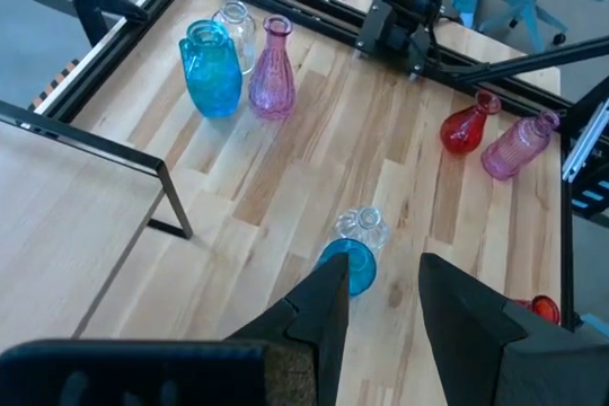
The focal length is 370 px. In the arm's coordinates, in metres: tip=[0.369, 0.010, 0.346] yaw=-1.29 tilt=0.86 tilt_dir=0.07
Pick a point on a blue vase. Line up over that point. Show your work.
Blue vase: at (212, 72)
Spot straight below the gripper: (292, 366)
Error right in the picture: about -0.131 m
Error up in the picture: about 0.320 m
Picture right, in the arm's axes = (cos(yaw), sin(yaw)) = (cos(-1.29), sin(-1.29)) = (0.277, -0.961)
Picture up, in the arm's axes = (-sin(yaw), cos(yaw)) = (0.961, 0.277)
Move = error right * picture right + error up * picture up = -0.131 * (0.277, -0.961) + 0.320 * (0.961, 0.277) = (0.271, 0.215) m
Goal = tip + move = (0.369, 0.010) + (0.271, 0.215) = (0.640, 0.225) m
Distance to move = sqrt(0.271^2 + 0.215^2) = 0.346 m
Lined up to begin with (within 0.02 m)? 0.346 >= 0.02, so no
